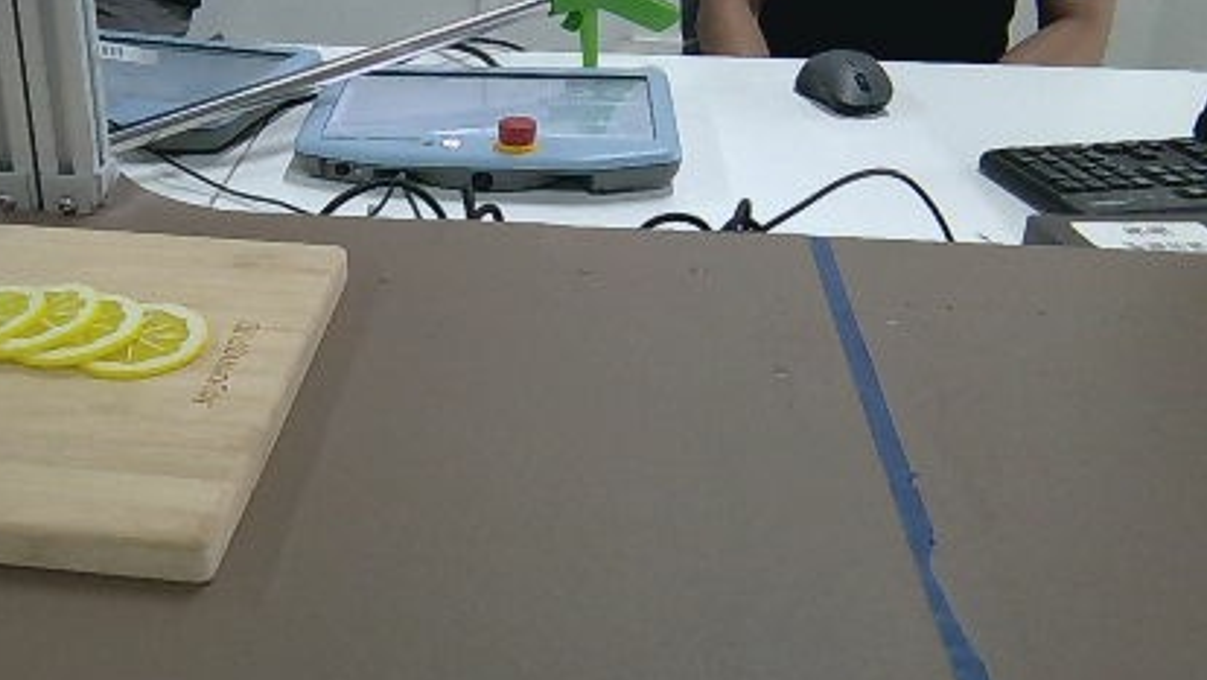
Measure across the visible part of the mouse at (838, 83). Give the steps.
True span ≈ 8.1 cm
Edge pixels: (797, 83), (890, 83)
Span in pixels = 890 - 797 = 93 px
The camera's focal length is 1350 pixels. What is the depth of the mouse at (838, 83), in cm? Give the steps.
Depth = focal length · true span / span in pixels = 1350 · 8.1 / 93 = 117.6 cm
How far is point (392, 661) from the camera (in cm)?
41.0
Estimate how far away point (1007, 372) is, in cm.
57.0
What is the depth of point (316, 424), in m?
0.528
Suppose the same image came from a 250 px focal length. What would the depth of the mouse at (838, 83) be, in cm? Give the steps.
Depth = focal length · true span / span in pixels = 250 · 8.1 / 93 = 21.8 cm
